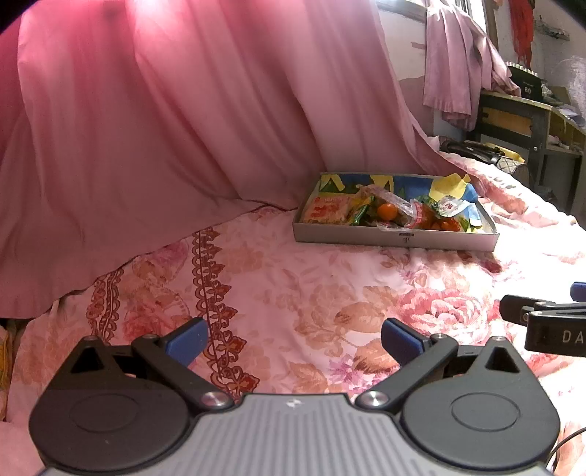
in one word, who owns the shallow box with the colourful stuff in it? unknown
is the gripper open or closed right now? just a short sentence the gripper is open.
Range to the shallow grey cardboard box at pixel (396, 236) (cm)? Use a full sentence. The distance from the camera to the shallow grey cardboard box at pixel (396, 236) is 40.6 cm.
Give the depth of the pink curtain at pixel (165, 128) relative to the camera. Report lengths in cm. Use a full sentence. As far as I can tell, the pink curtain at pixel (165, 128) is 47.8 cm from the camera.
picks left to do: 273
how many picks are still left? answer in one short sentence there are 273 picks left.
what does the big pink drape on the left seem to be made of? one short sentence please it seems to be made of fabric.
